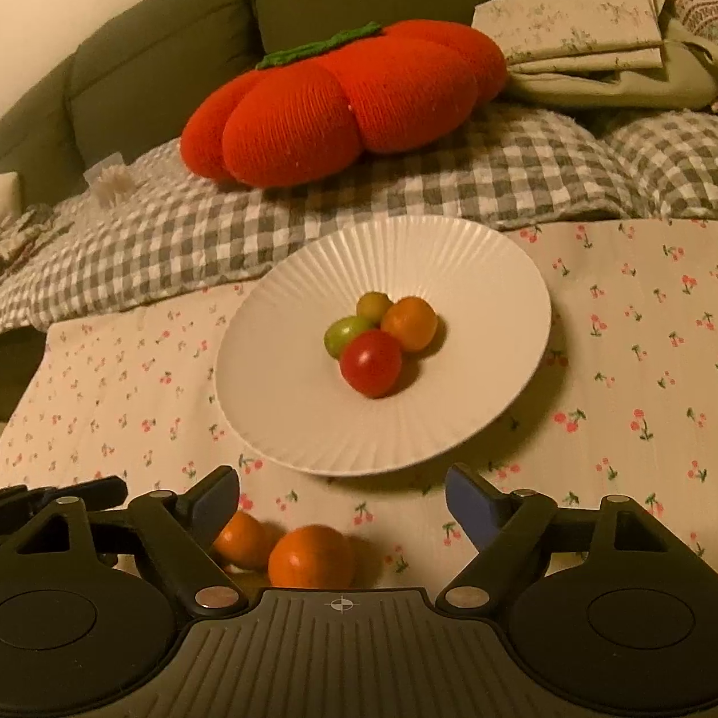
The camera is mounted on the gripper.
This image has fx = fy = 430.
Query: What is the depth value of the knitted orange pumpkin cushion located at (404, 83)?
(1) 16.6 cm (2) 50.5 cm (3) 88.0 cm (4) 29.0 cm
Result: 4
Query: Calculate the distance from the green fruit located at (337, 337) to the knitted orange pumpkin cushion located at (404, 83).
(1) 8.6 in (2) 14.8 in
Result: 1
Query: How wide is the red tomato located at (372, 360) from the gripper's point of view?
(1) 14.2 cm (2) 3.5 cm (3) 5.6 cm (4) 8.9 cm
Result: 2
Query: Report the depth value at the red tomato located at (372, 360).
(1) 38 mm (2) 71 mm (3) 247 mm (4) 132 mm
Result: 3
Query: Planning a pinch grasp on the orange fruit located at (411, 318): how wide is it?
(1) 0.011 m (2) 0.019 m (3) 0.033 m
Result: 3
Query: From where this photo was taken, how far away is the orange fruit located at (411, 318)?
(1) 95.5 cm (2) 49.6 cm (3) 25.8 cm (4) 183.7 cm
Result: 3
